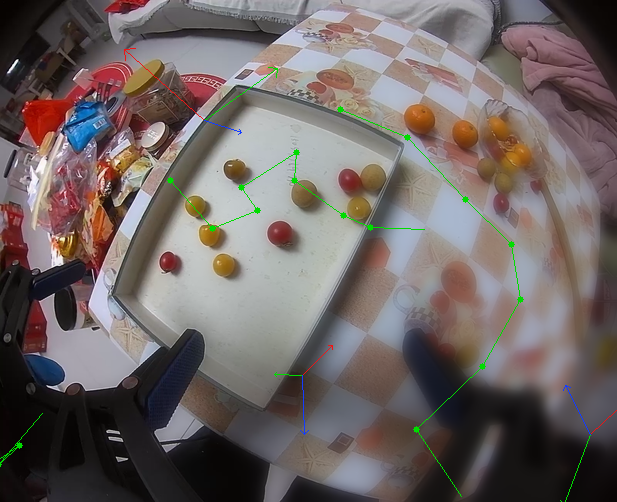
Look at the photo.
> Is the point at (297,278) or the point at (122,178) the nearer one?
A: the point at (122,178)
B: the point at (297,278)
B
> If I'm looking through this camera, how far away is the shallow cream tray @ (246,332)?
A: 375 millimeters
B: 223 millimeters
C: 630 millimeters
B
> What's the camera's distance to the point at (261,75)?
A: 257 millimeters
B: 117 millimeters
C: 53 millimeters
A
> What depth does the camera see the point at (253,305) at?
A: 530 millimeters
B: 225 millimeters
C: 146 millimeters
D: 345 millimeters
B
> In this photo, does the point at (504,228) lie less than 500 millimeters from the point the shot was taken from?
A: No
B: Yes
B
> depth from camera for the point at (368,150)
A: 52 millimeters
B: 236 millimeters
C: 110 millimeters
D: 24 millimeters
B
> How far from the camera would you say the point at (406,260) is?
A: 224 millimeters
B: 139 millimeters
A
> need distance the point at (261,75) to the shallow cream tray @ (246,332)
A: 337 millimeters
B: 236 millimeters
A
